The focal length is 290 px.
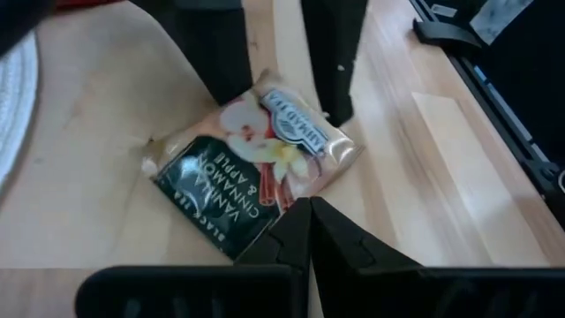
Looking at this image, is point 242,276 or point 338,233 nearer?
point 242,276

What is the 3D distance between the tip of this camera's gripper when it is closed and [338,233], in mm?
36

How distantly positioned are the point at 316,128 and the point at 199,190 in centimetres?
5.8

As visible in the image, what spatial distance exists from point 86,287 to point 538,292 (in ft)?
0.185

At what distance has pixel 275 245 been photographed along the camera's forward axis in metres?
0.068

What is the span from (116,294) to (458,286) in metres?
0.043

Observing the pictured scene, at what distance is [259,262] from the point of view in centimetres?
6.1

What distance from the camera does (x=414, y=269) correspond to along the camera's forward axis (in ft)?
0.118

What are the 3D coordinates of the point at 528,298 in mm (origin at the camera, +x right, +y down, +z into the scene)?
(31, 17, 36)

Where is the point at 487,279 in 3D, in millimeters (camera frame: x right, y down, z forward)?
(25, 15, 35)

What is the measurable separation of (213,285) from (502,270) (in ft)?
0.119

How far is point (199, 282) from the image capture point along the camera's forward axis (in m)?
0.035

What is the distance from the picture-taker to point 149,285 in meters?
0.035

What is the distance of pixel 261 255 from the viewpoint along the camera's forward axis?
0.064 m

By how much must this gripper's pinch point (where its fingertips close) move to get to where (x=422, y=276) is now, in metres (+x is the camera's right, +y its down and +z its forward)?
(0.007, -0.005, -0.075)

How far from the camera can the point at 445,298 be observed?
0.117ft

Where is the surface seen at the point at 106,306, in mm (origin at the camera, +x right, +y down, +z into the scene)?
(-23, 18, 36)

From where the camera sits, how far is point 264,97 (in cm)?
13.3

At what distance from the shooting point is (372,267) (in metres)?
0.058

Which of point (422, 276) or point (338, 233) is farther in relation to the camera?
point (338, 233)

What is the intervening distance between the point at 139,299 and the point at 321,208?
0.065 m
